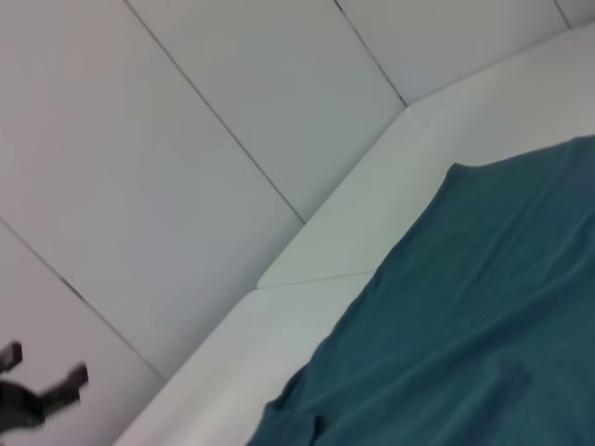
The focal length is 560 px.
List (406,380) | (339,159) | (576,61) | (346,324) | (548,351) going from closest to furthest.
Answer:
(548,351) < (406,380) < (346,324) < (576,61) < (339,159)

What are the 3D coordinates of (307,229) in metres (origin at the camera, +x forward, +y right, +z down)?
(1.043, 0.008, 0.007)

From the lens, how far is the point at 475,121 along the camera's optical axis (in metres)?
0.908

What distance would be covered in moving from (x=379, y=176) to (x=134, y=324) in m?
0.493

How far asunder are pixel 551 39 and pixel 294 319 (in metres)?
0.667

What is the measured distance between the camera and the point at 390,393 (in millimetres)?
478

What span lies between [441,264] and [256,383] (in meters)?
0.264

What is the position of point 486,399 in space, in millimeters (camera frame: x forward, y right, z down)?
(404, 131, 124)

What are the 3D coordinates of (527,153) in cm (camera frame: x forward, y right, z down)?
(68.6, 27.1, -8.7)

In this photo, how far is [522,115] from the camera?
0.795m

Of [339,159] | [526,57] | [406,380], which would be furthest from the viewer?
[339,159]

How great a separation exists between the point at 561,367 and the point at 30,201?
2.600ft

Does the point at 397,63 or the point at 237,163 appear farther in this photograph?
the point at 397,63

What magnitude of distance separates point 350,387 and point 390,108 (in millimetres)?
870

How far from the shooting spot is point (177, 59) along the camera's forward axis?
3.415ft

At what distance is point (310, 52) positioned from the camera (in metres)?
1.190

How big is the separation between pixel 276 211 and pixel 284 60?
0.317 meters

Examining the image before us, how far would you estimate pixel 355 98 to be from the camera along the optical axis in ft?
4.041

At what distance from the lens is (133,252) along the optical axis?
0.949m

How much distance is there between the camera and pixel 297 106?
1154mm

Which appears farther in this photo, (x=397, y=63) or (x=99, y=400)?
(x=397, y=63)

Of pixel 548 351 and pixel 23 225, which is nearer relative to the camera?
pixel 548 351

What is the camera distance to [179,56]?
3.426ft
